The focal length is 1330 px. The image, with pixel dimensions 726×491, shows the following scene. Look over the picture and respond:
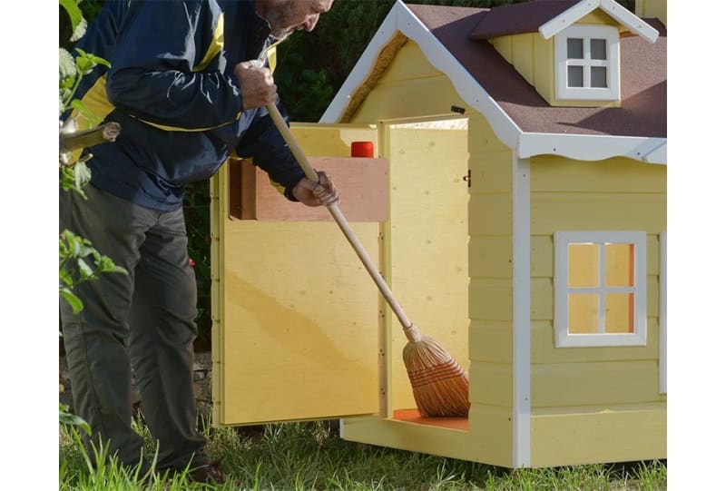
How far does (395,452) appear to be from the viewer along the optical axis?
6.70 m

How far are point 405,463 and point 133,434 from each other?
1.53 m

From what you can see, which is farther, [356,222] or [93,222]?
[356,222]

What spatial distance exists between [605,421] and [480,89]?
1586mm

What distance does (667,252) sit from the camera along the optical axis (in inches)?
237

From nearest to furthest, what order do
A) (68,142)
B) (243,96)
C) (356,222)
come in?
(68,142), (243,96), (356,222)

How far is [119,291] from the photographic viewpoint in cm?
539

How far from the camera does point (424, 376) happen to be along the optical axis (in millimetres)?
6434

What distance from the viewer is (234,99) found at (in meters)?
5.23

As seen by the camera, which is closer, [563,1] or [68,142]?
[68,142]

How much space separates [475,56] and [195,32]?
58.3 inches

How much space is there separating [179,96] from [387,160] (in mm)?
1419

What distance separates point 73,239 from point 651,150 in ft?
9.67

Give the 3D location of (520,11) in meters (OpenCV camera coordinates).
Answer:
(0.74, -1.10, 6.26)

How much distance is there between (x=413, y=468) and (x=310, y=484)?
1.79 ft

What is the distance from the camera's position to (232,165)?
5.94m

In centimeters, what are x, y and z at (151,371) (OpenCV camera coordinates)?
(-92, 55, 579)

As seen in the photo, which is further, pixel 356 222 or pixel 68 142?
pixel 356 222

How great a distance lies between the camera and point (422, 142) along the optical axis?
6.89 meters

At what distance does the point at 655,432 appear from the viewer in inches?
238

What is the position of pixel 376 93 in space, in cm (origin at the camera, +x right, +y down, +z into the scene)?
(7, -76, 663)

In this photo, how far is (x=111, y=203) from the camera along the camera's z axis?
535 cm

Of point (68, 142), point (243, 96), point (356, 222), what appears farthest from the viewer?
point (356, 222)
